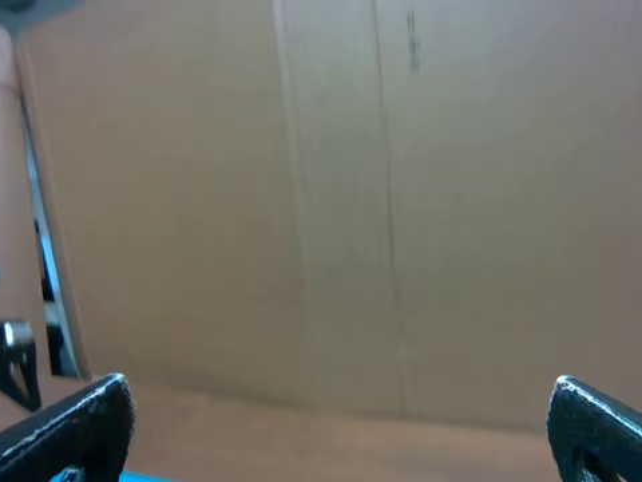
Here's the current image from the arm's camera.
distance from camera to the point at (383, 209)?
About 62.1 cm.
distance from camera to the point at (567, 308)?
About 54.3 cm.
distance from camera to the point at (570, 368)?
About 55.5 cm.
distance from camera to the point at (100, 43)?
About 82.2 cm.
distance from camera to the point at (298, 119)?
About 65.2 cm.
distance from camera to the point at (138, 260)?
About 87.4 cm.
